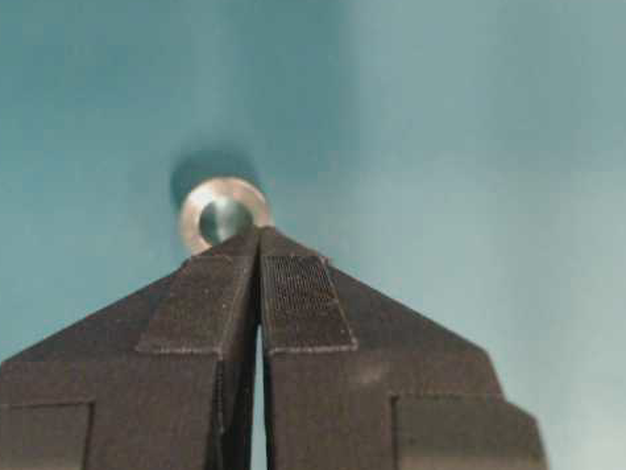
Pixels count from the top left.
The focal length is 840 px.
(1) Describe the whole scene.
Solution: Two dark, tapered gripper fingers reach up from the bottom of the view, with their tips close together. A small, shiny metal ring is at the tips, with a dark shadow beside it. The background is a plain, blurry teal surface that gets paler toward the right.
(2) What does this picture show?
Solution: A dark gripper with its two fingers nearly closed is at a shiny metal ring over a teal surface.
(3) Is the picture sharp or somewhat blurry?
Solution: Somewhat blurry
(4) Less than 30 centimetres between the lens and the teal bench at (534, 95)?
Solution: Yes
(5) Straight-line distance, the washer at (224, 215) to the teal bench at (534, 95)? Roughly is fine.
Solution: ~8 centimetres
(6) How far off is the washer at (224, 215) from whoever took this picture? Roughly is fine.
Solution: ~22 centimetres
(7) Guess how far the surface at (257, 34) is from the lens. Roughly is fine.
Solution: ~21 centimetres
